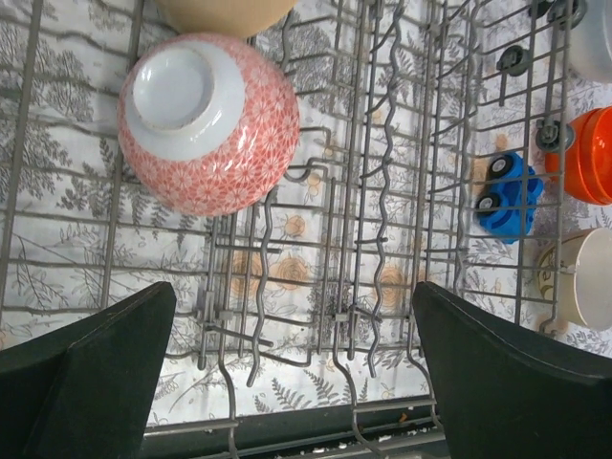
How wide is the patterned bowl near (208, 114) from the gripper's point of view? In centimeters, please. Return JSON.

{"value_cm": 9.8}

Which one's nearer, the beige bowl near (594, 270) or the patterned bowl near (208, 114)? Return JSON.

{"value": "patterned bowl"}

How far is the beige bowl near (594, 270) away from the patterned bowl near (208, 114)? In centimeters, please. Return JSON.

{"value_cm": 49.4}

